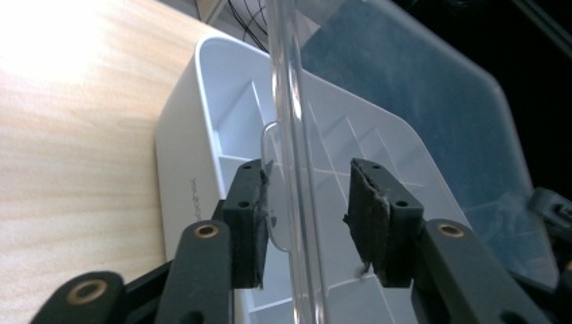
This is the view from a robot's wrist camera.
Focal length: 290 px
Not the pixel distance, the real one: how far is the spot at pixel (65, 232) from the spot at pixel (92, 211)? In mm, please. Best guess: 16 millimetres.
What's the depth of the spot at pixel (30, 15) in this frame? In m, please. The spot at pixel (30, 15) sits about 0.195 metres away.
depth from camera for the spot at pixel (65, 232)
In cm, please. The camera is 14.6 centimetres from the spot at pixel (65, 232).
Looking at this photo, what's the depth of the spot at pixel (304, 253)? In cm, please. About 8.6 centimetres from the camera.
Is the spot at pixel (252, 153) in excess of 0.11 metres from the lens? yes
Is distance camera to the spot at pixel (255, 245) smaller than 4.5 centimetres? no
